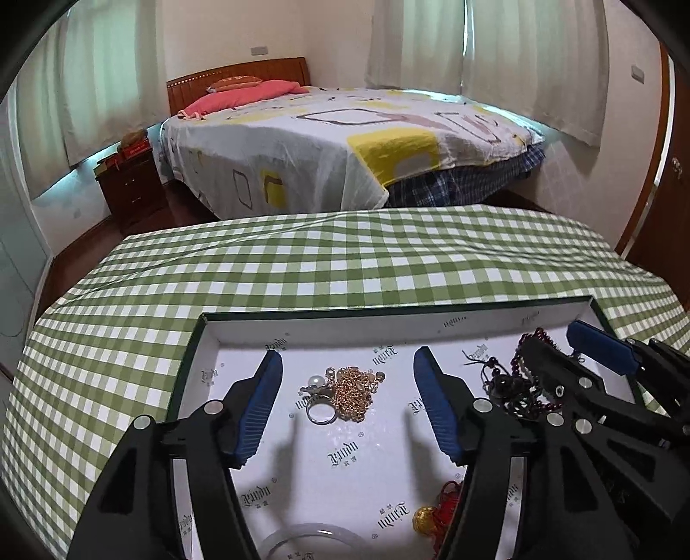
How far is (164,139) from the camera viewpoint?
130.2cm

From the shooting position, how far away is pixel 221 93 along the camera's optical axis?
133.0cm

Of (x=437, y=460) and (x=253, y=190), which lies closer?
(x=437, y=460)

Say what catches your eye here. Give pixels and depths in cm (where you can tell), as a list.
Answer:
- silver ring (321, 414)
- gold chain (356, 390)
- bed (345, 142): 34.7 cm
- clear bangle (311, 541)
- nightstand (130, 190)
- green checked tablecloth (345, 259): 25.6 cm

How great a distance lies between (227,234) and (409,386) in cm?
30.8

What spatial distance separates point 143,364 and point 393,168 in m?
0.430

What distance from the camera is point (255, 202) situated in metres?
0.621

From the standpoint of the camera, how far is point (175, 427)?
65mm

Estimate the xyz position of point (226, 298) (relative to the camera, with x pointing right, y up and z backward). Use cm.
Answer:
(-11.0, -1.0, -22.0)

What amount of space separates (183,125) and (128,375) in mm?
1477

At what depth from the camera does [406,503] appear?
0.355ft

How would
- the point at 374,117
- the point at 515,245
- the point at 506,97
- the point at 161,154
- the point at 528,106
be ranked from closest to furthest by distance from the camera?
the point at 515,245, the point at 374,117, the point at 528,106, the point at 506,97, the point at 161,154

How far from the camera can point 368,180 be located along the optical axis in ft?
1.159

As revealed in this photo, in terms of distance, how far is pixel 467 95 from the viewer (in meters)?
1.184

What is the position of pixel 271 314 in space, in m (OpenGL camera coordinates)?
(-0.051, -0.017, -0.168)

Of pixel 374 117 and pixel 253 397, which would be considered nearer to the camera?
pixel 253 397

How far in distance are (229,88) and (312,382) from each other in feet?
6.881

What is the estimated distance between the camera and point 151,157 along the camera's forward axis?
1.261 metres
